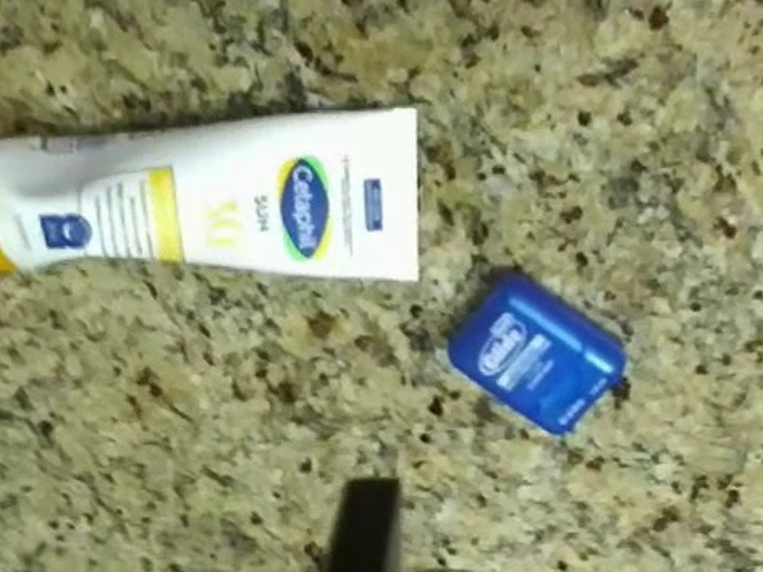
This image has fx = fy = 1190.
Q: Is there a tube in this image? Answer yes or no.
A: Yes.
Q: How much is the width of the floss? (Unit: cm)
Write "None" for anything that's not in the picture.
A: 5.2 cm.
